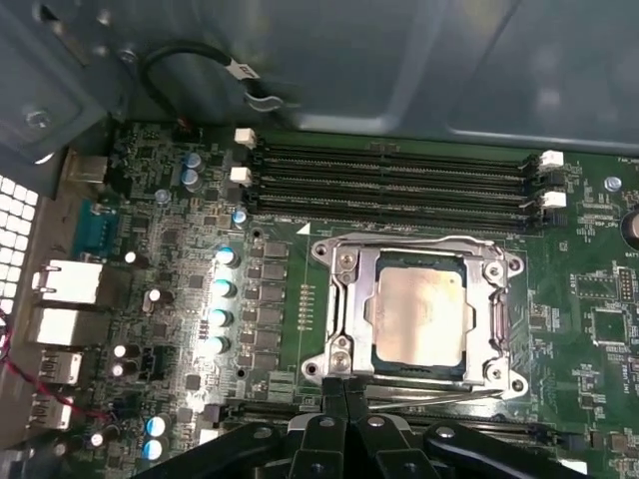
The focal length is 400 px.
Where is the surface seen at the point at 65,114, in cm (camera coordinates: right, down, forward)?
(-9.2, -4.7, 14.3)

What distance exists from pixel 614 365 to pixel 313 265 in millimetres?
148

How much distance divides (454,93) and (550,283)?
10.2 cm

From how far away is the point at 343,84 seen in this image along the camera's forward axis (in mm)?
175

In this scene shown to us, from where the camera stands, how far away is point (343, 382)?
15.0cm

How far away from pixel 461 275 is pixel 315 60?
4.56 inches

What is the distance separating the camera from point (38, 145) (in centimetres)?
14.6

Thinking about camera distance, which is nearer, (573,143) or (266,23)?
(266,23)

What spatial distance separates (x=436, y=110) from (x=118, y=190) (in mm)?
155

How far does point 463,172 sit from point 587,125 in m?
0.059

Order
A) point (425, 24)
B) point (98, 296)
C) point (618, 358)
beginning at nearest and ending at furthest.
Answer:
point (425, 24) → point (98, 296) → point (618, 358)

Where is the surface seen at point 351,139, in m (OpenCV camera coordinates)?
(0.018, -0.054, 0.206)

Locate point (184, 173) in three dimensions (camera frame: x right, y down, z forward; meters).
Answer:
(-0.065, -0.035, 0.193)

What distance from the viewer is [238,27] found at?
0.479 ft

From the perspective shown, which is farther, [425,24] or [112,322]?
[112,322]

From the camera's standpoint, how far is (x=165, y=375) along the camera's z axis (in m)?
0.180

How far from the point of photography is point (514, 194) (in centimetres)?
19.6

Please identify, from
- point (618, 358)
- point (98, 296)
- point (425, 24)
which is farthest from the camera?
point (618, 358)

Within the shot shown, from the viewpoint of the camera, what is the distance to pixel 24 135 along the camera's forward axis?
0.137m

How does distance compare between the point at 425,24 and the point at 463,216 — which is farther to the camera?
the point at 463,216

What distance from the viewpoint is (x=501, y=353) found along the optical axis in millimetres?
177

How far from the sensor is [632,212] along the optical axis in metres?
0.196

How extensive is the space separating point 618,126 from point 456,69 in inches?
3.63
